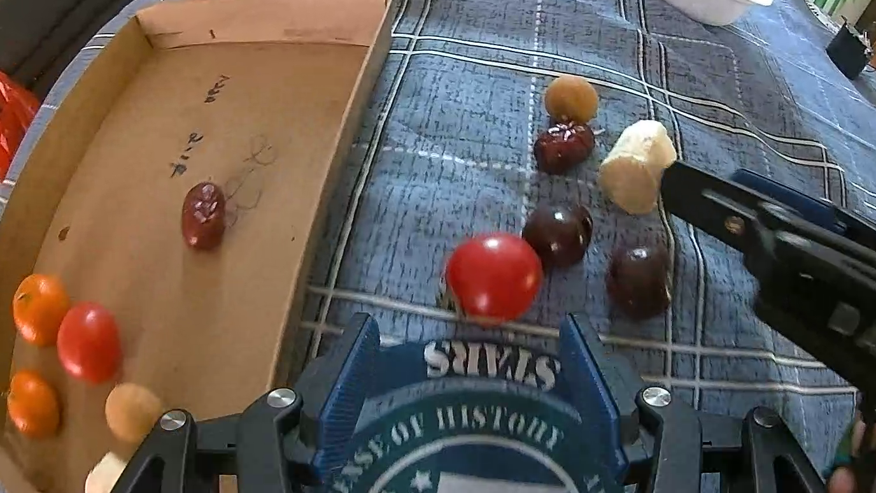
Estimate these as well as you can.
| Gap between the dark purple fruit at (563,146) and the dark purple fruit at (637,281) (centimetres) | 5 |
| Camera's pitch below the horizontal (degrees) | 67 |
